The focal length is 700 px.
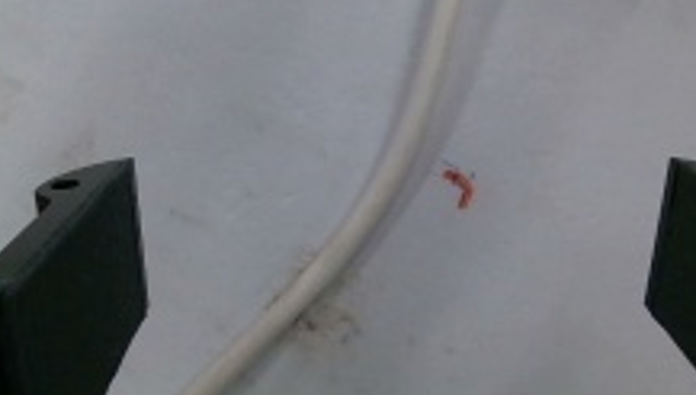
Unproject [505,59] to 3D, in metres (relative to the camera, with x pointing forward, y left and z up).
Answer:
(0.192, -0.043, 0.038)

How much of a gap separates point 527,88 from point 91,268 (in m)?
0.137

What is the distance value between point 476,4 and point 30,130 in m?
0.131

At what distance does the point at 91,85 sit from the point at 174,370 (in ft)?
0.278

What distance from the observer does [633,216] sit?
0.191 metres

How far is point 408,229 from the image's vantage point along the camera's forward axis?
0.194 metres

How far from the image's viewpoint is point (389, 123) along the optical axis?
194 millimetres

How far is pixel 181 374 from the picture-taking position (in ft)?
0.646

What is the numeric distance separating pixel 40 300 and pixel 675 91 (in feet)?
0.568

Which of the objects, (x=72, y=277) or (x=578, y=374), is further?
(x=578, y=374)

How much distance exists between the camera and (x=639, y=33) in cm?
19.1

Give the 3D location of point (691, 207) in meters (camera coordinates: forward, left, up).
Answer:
(0.103, -0.051, -0.001)

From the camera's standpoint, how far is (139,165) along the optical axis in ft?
0.646

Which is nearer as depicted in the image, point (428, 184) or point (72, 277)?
point (72, 277)

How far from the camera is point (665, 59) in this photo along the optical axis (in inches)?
7.50

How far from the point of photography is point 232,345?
0.194 metres

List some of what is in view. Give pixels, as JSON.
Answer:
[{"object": "white cable", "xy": [386, 178]}]
